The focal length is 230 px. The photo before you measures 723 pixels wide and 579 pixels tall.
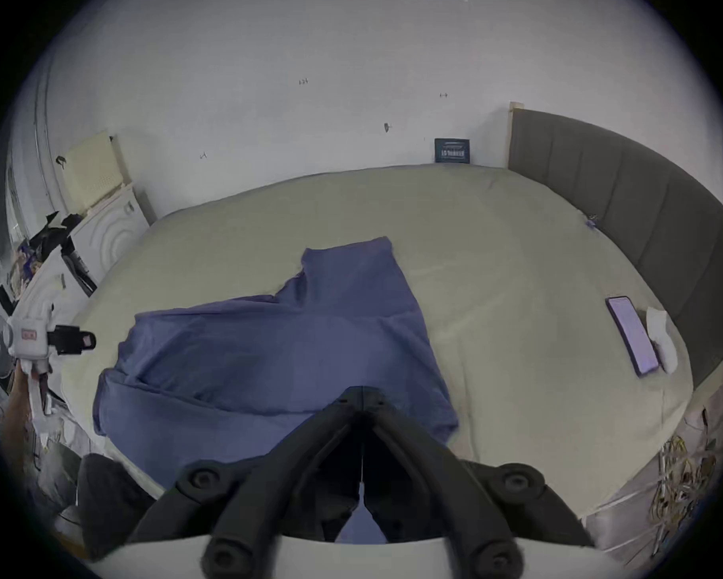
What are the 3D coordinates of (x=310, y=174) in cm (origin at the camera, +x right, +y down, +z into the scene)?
(-25.1, -56.2, 100.0)

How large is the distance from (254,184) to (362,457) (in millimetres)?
1267

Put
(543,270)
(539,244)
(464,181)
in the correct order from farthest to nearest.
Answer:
(464,181)
(539,244)
(543,270)

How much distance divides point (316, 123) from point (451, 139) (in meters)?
0.628

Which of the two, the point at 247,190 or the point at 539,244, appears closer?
the point at 539,244

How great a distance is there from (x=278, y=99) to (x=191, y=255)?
79.1 cm

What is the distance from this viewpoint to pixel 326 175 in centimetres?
93.8

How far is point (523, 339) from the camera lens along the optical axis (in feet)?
0.812

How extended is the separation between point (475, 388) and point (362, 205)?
0.530 m

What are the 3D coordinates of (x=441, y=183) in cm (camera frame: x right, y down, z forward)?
(26.8, -35.8, 67.9)

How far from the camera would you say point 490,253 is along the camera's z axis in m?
0.376

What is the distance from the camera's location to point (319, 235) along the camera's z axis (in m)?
0.501

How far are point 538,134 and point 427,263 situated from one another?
0.778 m

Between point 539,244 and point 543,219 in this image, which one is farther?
point 543,219

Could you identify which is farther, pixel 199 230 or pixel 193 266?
pixel 199 230

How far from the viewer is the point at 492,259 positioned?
36.3cm

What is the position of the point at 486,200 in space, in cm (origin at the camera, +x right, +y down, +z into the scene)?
(34.8, -25.0, 53.9)

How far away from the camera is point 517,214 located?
0.461 meters

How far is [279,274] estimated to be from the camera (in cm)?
41.5

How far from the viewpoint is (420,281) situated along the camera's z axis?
352 millimetres

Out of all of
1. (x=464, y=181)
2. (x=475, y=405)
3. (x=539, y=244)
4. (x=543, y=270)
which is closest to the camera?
(x=475, y=405)

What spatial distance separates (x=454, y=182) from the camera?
26.41 inches

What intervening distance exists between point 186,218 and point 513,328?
4.447 feet
